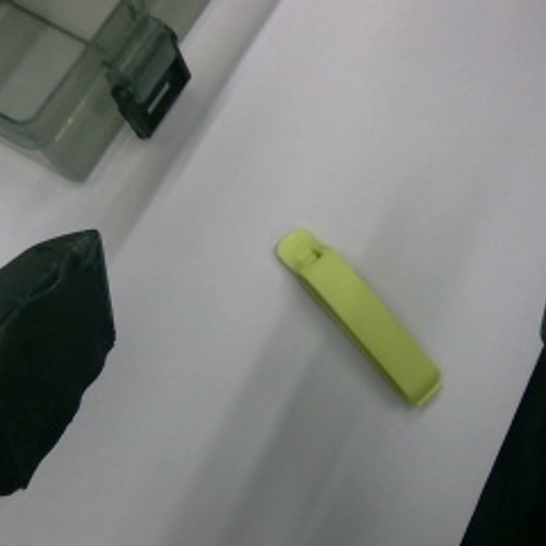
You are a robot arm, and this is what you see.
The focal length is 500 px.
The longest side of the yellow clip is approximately 6.8 cm.
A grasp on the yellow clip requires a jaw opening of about 1.4 cm.
